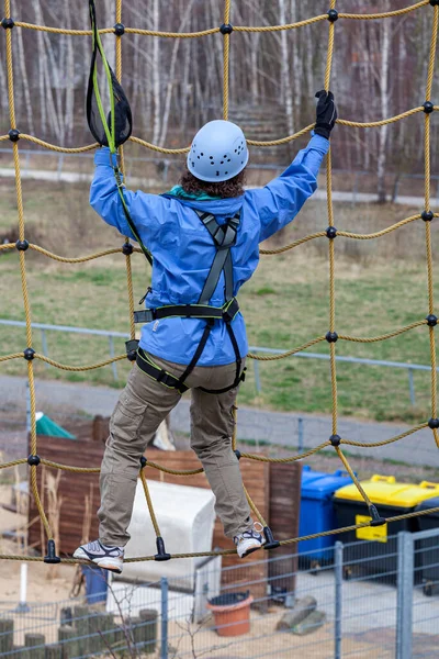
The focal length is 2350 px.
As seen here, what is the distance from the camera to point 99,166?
284 inches

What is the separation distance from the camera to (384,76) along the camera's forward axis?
39.5 m

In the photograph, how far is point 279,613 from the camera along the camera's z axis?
1741cm

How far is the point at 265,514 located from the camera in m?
18.3

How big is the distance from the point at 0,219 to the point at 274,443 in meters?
16.3

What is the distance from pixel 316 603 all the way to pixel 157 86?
25262 millimetres

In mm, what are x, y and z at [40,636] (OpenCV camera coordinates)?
(-1080, 1845, 14116)

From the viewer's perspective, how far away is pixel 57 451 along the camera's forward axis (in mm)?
19549

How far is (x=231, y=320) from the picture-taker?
7.10 metres

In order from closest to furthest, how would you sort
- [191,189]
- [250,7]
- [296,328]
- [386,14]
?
1. [191,189]
2. [386,14]
3. [296,328]
4. [250,7]

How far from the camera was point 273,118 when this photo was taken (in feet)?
134

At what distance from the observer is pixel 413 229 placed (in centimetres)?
3867

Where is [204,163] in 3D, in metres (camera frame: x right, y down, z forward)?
(-0.04, -0.49, 6.88)

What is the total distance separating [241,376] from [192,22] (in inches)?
1360

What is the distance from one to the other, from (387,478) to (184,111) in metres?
23.0

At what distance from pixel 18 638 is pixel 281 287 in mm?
19927

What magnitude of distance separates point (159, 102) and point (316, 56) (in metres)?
3.01

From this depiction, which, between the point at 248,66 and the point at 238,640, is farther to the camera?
the point at 248,66

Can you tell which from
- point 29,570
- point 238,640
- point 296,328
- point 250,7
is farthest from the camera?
point 250,7

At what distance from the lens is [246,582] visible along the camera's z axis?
17671mm

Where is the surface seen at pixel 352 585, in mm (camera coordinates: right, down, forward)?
(995, 1912, 17502)

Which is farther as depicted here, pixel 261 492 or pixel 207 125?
pixel 261 492

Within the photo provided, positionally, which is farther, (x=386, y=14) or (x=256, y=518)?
(x=256, y=518)
